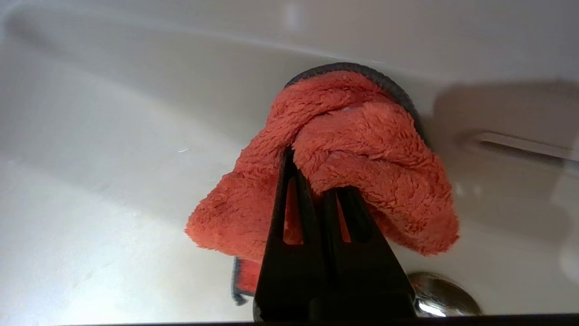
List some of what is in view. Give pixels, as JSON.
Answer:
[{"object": "towel", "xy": [353, 154]}]

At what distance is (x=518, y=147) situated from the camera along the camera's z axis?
17.9 centimetres

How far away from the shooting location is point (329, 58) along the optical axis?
6.99 inches
